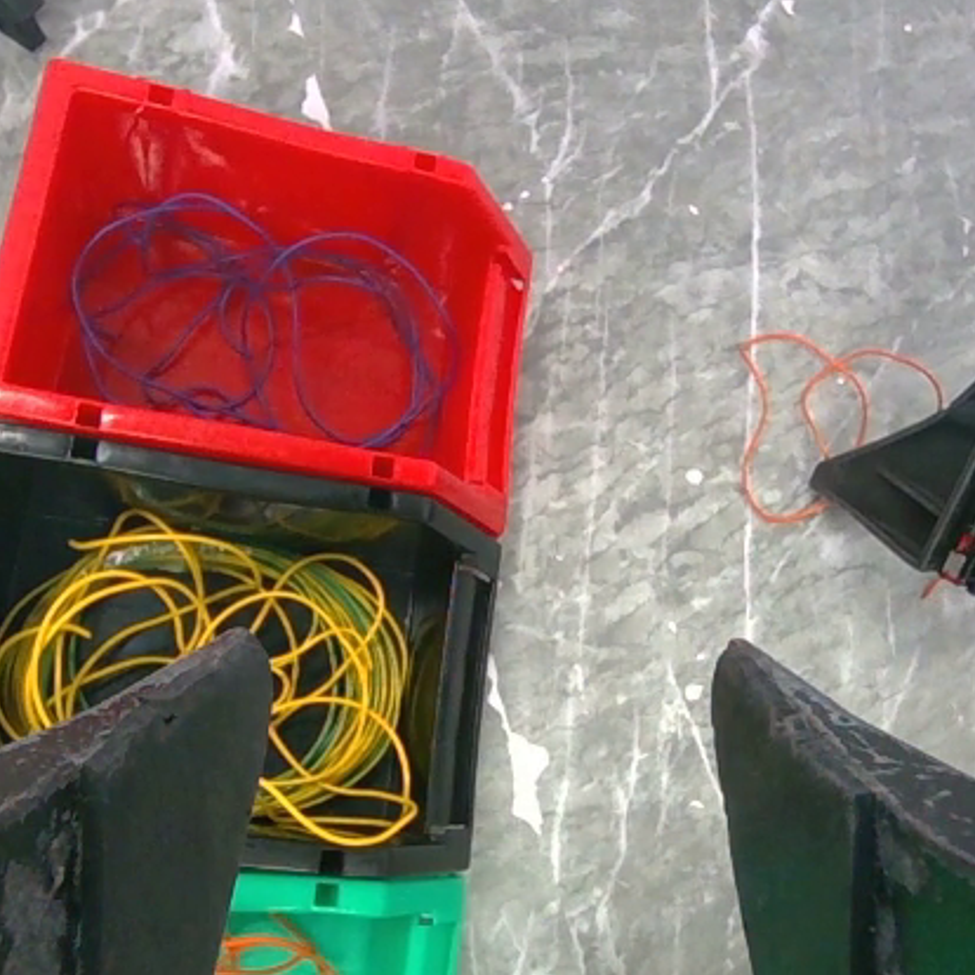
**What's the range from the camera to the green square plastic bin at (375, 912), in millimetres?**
Roughly 303 millimetres from the viewpoint.

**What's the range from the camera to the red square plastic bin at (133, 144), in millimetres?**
Roughly 337 millimetres from the viewpoint.

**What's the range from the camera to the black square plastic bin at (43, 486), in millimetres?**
Roughly 314 millimetres from the viewpoint.

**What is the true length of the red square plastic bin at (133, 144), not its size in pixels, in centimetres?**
18.3 centimetres.

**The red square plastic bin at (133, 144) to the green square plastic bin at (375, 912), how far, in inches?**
10.2 inches

